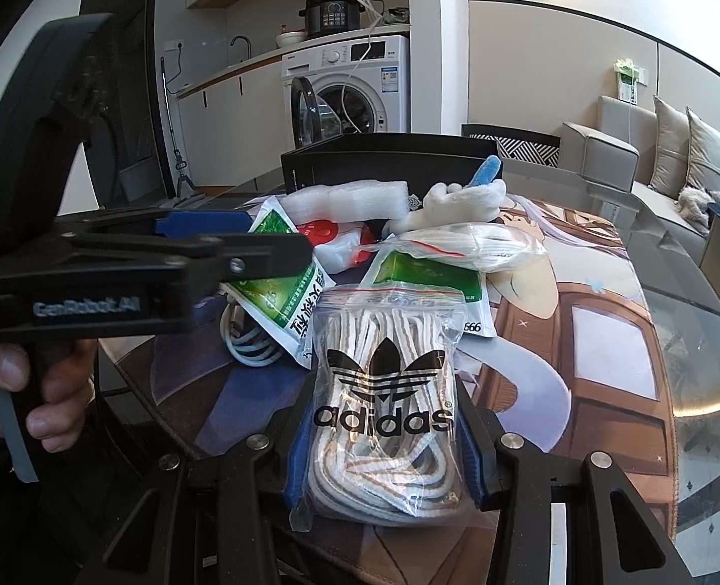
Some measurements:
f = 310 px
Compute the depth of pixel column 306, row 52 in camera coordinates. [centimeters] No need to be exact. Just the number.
106
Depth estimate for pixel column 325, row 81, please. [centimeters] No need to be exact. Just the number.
110
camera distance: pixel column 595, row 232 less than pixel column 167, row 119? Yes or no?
Yes
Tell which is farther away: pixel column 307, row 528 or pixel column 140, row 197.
pixel column 140, row 197
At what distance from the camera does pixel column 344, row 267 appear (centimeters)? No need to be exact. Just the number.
20
